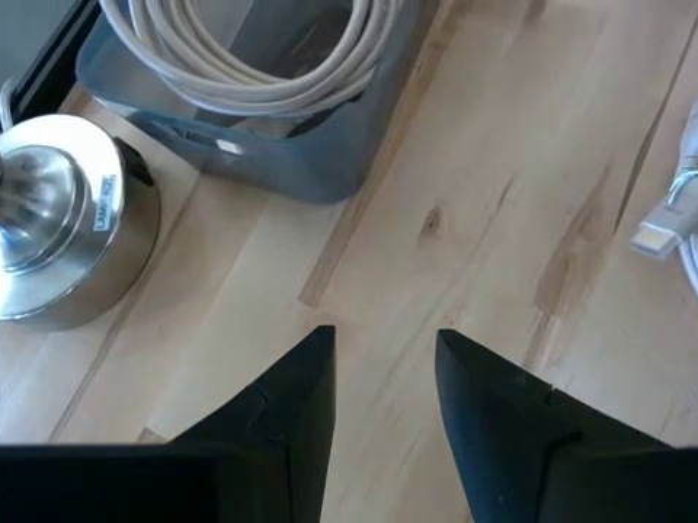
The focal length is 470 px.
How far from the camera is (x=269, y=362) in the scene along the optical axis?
251 mm

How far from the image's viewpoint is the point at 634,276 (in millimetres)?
227

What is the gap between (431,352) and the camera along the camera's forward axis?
23.6 cm

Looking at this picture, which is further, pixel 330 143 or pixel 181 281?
pixel 181 281

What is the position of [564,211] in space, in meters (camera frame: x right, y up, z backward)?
(0.111, 0.026, -0.244)

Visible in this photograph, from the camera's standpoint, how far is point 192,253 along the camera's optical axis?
0.281 meters

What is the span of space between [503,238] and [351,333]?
9.3 centimetres

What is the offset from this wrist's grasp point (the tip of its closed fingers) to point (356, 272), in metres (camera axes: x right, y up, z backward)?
(-0.004, 0.014, -0.147)

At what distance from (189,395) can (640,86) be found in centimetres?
29.7

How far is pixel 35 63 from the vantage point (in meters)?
0.334

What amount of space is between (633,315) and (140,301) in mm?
265

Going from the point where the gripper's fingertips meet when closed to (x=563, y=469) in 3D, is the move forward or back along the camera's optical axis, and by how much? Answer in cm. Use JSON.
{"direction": "back", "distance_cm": 5.5}

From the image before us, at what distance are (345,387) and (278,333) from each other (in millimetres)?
47

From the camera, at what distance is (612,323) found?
0.223 m

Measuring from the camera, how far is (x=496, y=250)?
0.245m

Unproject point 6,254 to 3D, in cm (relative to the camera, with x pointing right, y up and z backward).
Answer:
(-18.8, 0.4, -25.3)

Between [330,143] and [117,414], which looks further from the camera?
[117,414]

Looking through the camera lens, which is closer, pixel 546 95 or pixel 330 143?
pixel 330 143

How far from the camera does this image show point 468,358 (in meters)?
0.089

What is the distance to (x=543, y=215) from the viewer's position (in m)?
0.245

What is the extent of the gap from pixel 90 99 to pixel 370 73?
0.224 meters

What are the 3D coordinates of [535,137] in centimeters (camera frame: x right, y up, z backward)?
(10.2, 6.8, -25.9)

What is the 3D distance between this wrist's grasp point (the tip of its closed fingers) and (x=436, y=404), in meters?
0.132

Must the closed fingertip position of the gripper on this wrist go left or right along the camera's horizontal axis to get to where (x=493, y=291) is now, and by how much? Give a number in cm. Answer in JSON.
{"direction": "right", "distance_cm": 6.4}

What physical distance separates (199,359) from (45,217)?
11.4cm
